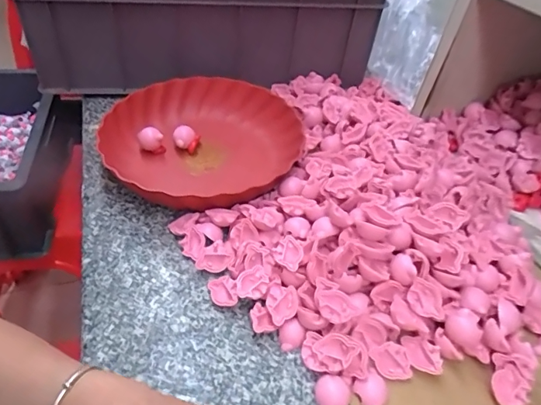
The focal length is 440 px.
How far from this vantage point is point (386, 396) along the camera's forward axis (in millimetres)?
358

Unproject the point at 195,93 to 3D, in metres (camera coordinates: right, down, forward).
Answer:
(-0.109, -0.158, 0.628)

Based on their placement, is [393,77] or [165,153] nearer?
[165,153]

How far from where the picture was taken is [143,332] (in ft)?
1.27

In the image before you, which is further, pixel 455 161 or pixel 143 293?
pixel 455 161

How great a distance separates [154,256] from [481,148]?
1.397 ft

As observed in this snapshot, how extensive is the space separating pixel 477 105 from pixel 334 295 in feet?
1.22

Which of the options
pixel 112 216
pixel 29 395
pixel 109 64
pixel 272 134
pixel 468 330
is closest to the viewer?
pixel 29 395

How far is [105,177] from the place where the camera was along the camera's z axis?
53.2 centimetres

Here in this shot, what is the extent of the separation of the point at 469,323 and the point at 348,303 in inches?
4.00

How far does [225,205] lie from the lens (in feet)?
1.53

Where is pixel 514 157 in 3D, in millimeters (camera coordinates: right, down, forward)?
(302, -56, 556)

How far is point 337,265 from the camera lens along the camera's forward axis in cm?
40.9

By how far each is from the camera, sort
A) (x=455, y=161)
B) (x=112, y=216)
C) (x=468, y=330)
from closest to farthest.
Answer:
(x=468, y=330) < (x=112, y=216) < (x=455, y=161)

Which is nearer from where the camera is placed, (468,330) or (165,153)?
(468,330)

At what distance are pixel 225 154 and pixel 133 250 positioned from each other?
216 mm

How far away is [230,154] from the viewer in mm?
615

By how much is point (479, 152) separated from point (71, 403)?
0.53 meters

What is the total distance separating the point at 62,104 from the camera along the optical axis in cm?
98.2

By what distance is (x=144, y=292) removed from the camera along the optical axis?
0.42 metres

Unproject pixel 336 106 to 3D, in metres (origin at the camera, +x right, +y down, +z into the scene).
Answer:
(0.093, -0.135, 0.623)

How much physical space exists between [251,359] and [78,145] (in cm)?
76.6

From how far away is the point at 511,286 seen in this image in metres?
0.42
